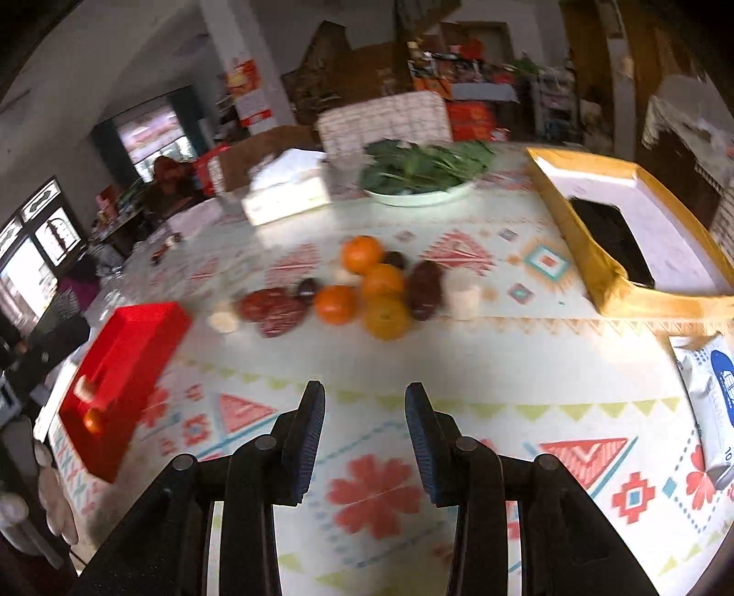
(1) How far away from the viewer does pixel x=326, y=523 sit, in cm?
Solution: Roughly 13.2 cm from the viewpoint.
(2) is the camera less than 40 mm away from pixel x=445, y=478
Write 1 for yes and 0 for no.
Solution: 0
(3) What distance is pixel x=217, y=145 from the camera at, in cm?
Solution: Maybe 239.0 cm.
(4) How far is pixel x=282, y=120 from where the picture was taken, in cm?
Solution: 214.2 cm from the camera.
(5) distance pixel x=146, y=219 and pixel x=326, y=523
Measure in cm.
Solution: Roughly 406.6 cm in a straight line.
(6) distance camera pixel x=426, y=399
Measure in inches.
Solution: The depth is 3.7 in.
